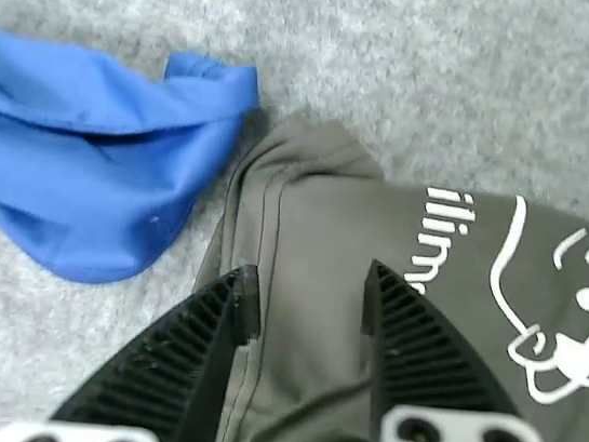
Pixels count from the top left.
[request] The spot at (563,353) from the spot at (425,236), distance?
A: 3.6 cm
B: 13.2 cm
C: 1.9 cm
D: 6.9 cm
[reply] D
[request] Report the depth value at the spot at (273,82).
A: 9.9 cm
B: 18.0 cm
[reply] B
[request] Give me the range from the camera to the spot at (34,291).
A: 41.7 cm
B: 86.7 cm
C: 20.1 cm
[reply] C
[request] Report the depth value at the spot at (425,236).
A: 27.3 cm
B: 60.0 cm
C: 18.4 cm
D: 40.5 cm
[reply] C
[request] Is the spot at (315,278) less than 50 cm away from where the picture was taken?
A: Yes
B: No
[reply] A
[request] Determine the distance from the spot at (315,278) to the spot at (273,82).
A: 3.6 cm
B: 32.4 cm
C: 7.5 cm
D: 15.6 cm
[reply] C
